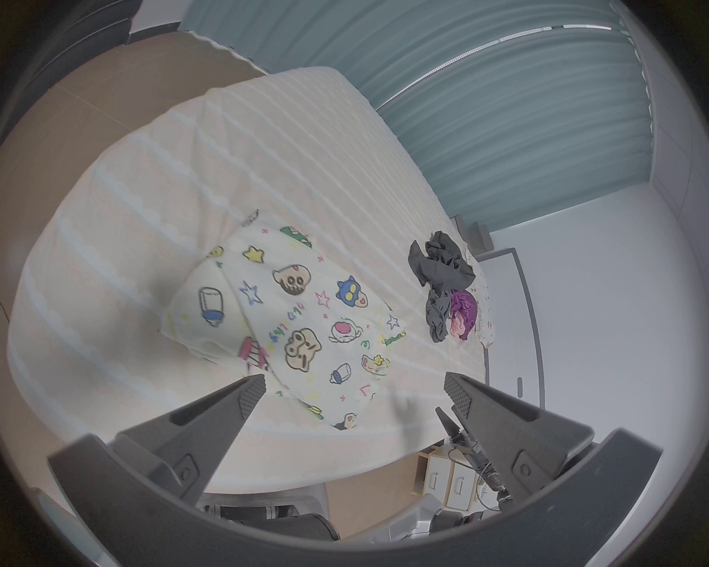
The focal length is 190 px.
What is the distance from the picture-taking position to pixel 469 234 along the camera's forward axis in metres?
1.845

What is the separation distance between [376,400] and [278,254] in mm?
311

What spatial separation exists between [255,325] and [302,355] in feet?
0.202

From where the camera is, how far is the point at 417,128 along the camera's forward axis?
109.8 cm

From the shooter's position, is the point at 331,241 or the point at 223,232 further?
the point at 331,241

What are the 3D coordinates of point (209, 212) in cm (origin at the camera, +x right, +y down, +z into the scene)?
(-18.4, -9.0, 20.1)

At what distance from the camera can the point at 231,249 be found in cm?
18.3

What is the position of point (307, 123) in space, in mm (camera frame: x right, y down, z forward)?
(-116, -405, 390)

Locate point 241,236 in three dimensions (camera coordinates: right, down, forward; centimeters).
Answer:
(-12.9, -5.4, 19.8)

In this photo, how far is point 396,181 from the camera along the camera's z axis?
704 millimetres

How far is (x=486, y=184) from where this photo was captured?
1343mm

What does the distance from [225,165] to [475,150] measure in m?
1.664

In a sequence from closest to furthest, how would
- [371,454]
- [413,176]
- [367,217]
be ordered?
1. [371,454]
2. [367,217]
3. [413,176]

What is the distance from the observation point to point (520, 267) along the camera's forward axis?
4.596 ft

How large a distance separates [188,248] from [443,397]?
0.764 metres

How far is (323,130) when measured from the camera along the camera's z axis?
0.430m

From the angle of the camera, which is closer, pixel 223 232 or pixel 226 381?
pixel 226 381

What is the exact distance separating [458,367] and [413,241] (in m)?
0.583

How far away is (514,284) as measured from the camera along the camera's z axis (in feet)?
4.532

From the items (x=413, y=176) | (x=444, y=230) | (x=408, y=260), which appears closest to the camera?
(x=408, y=260)

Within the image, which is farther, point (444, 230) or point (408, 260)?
point (444, 230)

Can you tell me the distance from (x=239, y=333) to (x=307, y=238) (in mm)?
163

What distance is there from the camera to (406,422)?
0.380m
